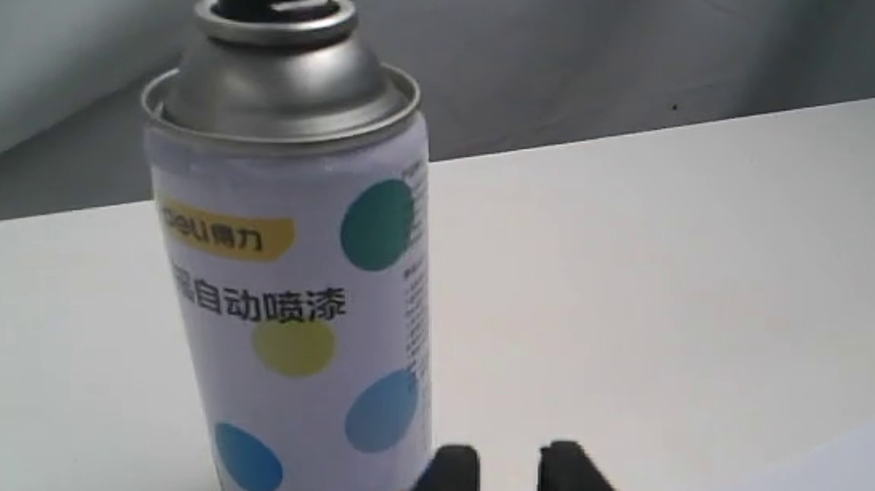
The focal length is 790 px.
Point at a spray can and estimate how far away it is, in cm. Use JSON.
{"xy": [288, 143], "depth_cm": 15.0}
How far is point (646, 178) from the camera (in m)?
0.461
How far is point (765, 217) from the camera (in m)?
0.431
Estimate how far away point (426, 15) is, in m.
0.675
